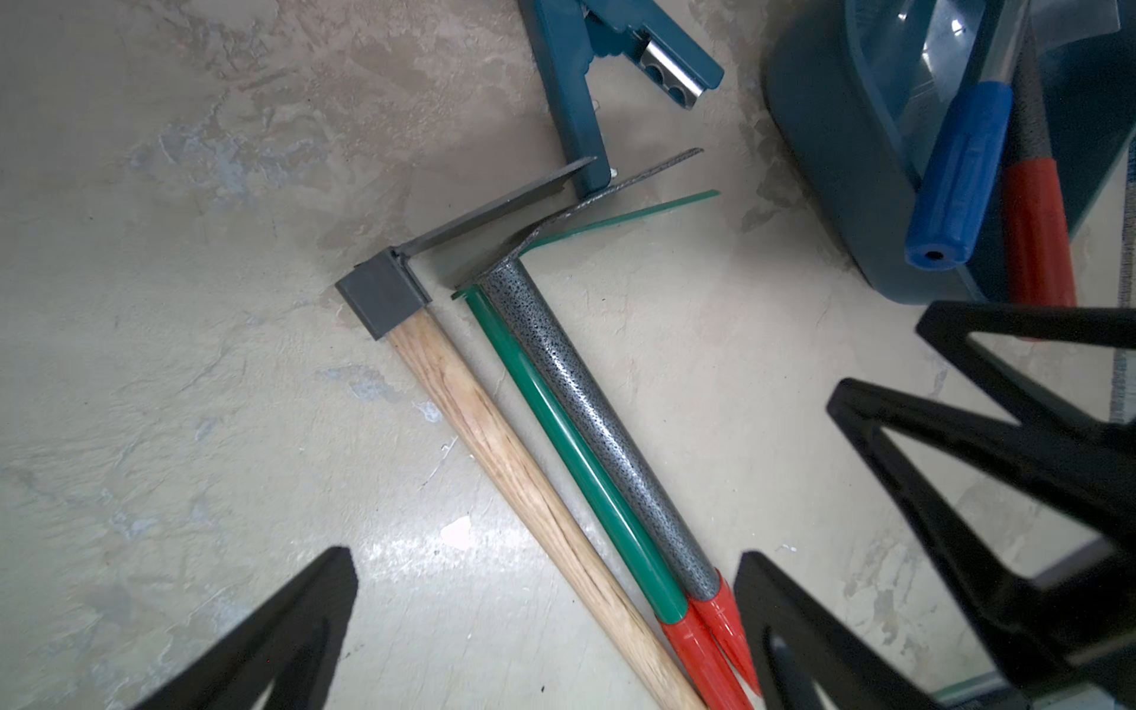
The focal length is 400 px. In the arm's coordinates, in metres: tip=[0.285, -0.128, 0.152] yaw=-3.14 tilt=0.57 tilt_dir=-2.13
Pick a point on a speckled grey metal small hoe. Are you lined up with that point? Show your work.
Speckled grey metal small hoe: pixel (604, 430)
Going straight down, the gripper lands at: (479, 454)
Gap right in the picture ≈ 0.059 m
Gap up in the picture ≈ 0.011 m
Picture right, in the arm's axes = (cos(yaw), sin(yaw)) = (cos(-3.14), sin(-3.14)) = (-1.000, -0.002)
Picture up, in the arm's axes = (-sin(yaw), cos(yaw)) = (0.002, -1.000)
Move = gap right · picture right + gap up · picture up = 0.059 · (-1.000, -0.002) + 0.011 · (0.002, -1.000) = (-0.059, -0.011) m
Goal = tip + move = (0.285, -0.128) + (-0.059, -0.011) = (0.226, -0.139) m
Length of the move = √((-0.059)² + (-0.011)²) = 0.060 m
Lined up (within 0.02 m)? 0.060 ≥ 0.02, so no
